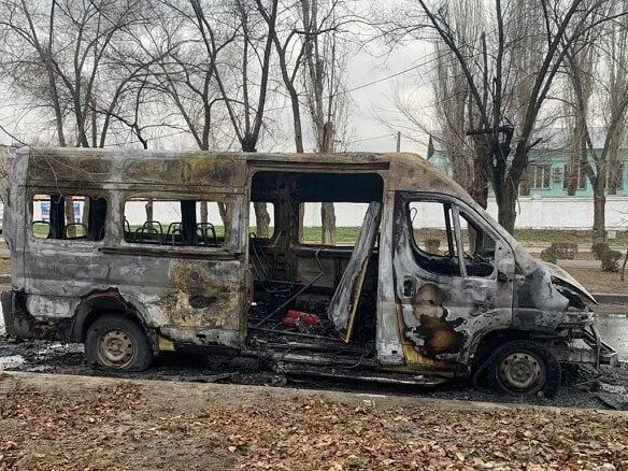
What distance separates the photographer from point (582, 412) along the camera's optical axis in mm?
4899

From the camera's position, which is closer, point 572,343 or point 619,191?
point 572,343

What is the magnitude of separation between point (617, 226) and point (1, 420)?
34283 millimetres

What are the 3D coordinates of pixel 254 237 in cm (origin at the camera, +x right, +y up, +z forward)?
(-86, -2, 830)

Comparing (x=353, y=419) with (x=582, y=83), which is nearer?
(x=353, y=419)

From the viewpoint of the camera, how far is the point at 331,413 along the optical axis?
15.6ft

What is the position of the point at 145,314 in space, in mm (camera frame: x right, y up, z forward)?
(-1914, -898, 6537)

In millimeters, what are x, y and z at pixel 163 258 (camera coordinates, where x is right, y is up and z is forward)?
(-1693, -261, 6493)

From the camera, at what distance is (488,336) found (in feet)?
20.1

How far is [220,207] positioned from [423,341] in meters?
2.68

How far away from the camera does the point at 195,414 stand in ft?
15.5

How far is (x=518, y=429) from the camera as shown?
4392 mm

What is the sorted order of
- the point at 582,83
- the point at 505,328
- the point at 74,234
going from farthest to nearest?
1. the point at 582,83
2. the point at 74,234
3. the point at 505,328

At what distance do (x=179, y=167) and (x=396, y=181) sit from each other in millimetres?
2420

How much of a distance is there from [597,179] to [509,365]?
26.1 meters

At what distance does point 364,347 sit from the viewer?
263 inches

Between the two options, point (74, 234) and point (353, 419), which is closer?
point (353, 419)

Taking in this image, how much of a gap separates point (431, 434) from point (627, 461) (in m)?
1.26

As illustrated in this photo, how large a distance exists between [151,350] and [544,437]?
4341 millimetres

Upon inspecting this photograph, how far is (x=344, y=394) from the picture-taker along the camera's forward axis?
212 inches

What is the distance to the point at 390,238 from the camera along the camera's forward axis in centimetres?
615

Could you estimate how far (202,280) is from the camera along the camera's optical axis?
6.44 meters

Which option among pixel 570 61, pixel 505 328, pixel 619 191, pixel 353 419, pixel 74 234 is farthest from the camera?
pixel 619 191
